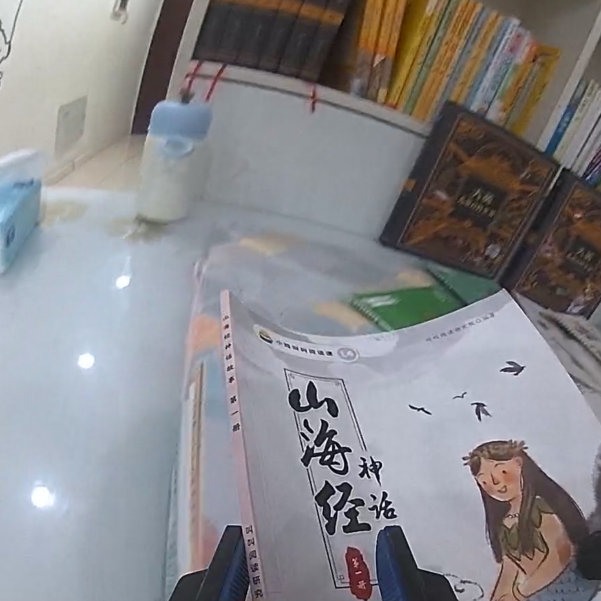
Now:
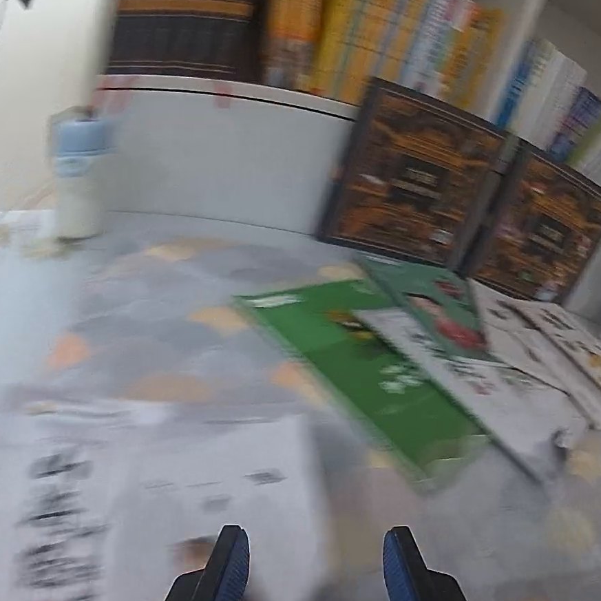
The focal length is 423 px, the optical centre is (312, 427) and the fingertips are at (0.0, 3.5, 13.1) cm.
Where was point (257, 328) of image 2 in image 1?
[375, 324]
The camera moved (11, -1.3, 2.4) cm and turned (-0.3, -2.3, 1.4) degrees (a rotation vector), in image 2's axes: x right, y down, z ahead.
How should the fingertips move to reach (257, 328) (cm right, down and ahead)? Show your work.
In image 1: (375, 324)
Lens distortion: small
With the camera's turn undone = (375, 324) rotated by (0.3, 2.3, -1.4) degrees = (390, 319)
Shift in x = 390 - 257 = 133 px
Pixels from centre = 390 - 312 = 78 px
Depth = (focal length * move right - pixels from centre * move ahead) / shift = (423 * 11 - 78 * 2.4) / 133 = (4653 - 187.2) / 133 = 4465.8 / 133 = 33.6 cm
Right of the camera ~ -4.5 cm
Down from the camera ~ -8.1 cm
Offset = (right, down, depth) - fingertips = (-4.5, -8.1, 33.6) - (0.0, 3.5, 13.1) = (-4.5, -11.6, 20.5) cm
Between the fingers? no
